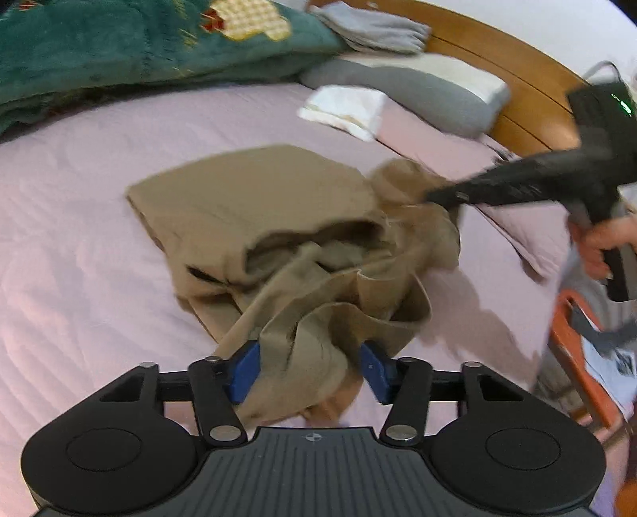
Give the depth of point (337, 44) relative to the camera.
74.6 centimetres
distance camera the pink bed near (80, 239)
20.2 centimetres
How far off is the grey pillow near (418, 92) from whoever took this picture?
59.8 centimetres
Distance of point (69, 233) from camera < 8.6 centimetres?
nope
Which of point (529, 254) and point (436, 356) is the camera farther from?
point (529, 254)
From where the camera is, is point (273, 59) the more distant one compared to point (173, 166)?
yep
